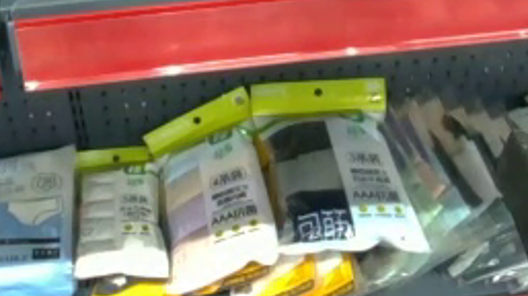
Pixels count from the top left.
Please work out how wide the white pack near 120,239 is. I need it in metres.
0.087

